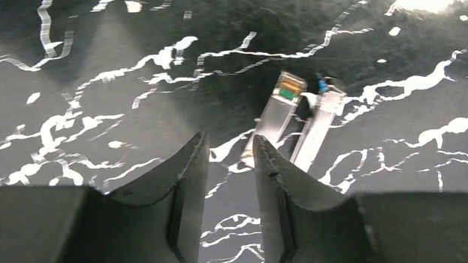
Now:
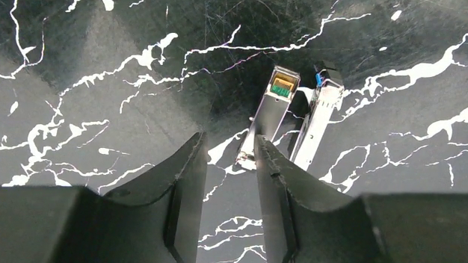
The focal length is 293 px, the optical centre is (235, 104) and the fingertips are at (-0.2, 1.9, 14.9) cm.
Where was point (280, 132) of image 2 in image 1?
[284, 134]
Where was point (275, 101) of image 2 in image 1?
[280, 104]
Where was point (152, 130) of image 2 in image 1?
[163, 126]
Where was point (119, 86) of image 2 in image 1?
[135, 83]
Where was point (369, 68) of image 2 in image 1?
[368, 78]
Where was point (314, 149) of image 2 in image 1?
[315, 152]
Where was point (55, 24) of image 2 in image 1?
[82, 22]
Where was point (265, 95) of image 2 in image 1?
[271, 98]
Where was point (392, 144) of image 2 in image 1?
[386, 150]
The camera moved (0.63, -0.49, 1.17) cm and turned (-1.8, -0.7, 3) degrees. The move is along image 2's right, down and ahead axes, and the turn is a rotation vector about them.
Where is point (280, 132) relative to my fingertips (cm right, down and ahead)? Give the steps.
Same point in image 1: (284, 134)
Lens distortion: small
With the camera's turn undone = (284, 134) rotated by (1.8, 0.7, -3) degrees = (289, 122)
Disparity in y = 122 - 132 = -10 px
Pixels from centre = 122 - 104 = 18 px
Depth = (focal length × move down - pixels from centre × move ahead) / disparity = (293 × (-0.49) - 18 × 1.17) / (-10) = (-143.57 - 21.06) / (-10) = -164.63 / (-10) = 16.5 cm
Right of the camera = (x - centre x) × depth / focal length = (280 - 235) × 16.5 / 293 = 2.5 cm
Down from the camera = (y - centre y) × depth / focal length = (132 - 104) × 16.5 / 293 = 1.6 cm
Offset = (right, down, depth) - fingertips = (2.5, 1.6, 16.5) - (-0.2, 1.9, 14.9) = (2.7, -0.3, 1.6) cm
Between the fingers? maybe
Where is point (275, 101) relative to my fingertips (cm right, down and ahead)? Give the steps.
Same point in image 1: (280, 104)
Lens distortion: small
With the camera's turn undone = (280, 104) rotated by (1.8, 0.7, -3) degrees = (283, 92)
Disparity in y = 92 - 101 = -9 px, too small to triangulate
Estimated depth ≈ 14.5 cm
Right of the camera = (x - centre x) × depth / focal length = (275 - 235) × 14.5 / 293 = 2.0 cm
Down from the camera = (y - centre y) × depth / focal length = (101 - 104) × 14.5 / 293 = -0.1 cm
Offset = (right, down, depth) - fingertips = (2.0, -0.1, 14.5) - (-0.2, 1.9, 14.9) = (2.2, -2.0, -0.4) cm
Between the fingers? maybe
